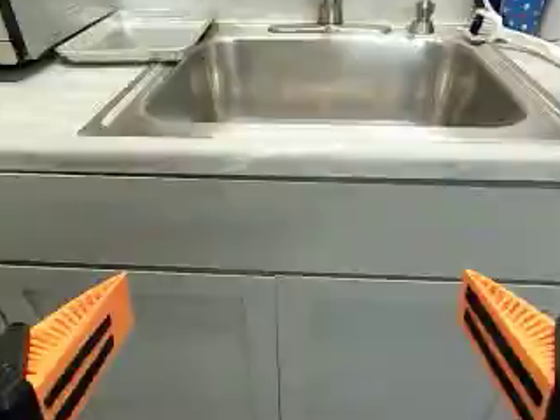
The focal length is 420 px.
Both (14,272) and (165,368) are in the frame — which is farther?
(165,368)

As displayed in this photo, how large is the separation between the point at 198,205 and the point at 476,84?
54.5 cm

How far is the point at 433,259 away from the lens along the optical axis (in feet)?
1.872

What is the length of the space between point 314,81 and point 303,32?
0.105m

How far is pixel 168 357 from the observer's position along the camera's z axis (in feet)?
2.593

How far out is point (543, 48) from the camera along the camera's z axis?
2.285 ft

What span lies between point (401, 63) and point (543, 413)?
0.836 m

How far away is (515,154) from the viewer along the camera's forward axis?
1.525 feet

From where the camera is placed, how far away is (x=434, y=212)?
517mm

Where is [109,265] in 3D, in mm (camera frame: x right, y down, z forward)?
(-249, 80, 620)

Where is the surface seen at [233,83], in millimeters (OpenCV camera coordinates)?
(-101, -277, 897)

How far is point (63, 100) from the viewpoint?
607mm

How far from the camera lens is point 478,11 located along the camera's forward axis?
76.5cm

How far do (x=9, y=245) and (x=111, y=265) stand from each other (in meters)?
0.145

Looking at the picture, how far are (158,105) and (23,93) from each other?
0.205 m

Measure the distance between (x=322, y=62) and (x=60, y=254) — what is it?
2.002 ft

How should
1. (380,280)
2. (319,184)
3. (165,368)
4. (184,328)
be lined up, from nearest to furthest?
(319,184) < (380,280) < (184,328) < (165,368)

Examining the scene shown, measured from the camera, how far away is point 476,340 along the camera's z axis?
165 millimetres

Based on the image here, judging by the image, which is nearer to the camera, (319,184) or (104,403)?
(319,184)

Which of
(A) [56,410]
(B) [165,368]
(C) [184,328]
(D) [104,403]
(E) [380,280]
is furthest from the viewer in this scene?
(D) [104,403]

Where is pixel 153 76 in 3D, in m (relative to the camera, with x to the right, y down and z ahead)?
(-0.208, -0.220, 0.678)

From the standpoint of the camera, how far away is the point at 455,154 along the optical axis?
0.471 metres

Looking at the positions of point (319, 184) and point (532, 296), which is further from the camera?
point (532, 296)
